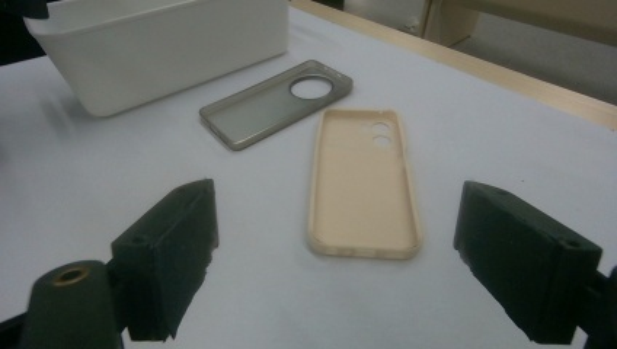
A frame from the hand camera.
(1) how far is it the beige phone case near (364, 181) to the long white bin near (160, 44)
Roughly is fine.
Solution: 257 mm
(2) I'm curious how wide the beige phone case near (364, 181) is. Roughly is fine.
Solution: 83 mm
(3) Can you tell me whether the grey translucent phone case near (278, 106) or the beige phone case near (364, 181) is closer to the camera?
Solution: The beige phone case
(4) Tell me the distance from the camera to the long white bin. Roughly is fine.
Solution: 333 mm
